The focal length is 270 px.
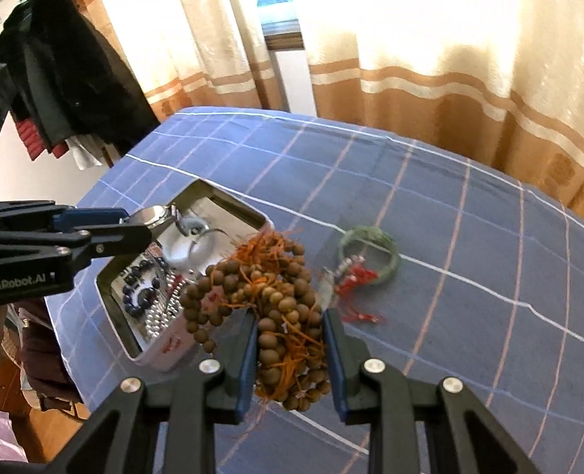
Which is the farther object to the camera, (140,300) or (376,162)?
(376,162)

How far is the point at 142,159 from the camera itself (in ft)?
1.687

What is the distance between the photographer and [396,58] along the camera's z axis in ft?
1.673

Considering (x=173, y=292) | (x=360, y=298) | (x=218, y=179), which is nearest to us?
(x=360, y=298)

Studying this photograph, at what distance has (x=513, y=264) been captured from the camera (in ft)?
0.713

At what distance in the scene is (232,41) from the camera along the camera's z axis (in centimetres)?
63.1

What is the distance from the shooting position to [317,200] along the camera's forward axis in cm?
32.7

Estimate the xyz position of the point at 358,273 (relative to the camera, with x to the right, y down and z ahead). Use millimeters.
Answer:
(60, 33, 236)

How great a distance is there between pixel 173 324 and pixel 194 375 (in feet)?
0.555

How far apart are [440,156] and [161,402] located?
1.330 ft

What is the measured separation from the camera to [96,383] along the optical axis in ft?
0.738

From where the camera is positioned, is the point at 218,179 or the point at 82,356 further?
the point at 218,179

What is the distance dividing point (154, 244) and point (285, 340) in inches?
11.67

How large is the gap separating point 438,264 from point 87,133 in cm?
127.0

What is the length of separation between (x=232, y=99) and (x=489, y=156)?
0.826 m

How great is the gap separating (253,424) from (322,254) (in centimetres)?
18.4

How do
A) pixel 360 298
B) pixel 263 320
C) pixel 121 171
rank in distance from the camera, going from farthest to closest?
pixel 121 171 > pixel 360 298 > pixel 263 320

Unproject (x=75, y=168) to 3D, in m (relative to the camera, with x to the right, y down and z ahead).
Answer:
(-1.206, -0.405, 1.081)

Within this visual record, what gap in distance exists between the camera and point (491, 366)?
0.552 feet

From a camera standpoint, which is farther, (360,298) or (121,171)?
(121,171)

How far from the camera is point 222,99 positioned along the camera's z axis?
838 mm

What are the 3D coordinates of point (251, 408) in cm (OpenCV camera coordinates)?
(-3.5, 15.1, 19.7)

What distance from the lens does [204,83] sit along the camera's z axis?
36.74 inches
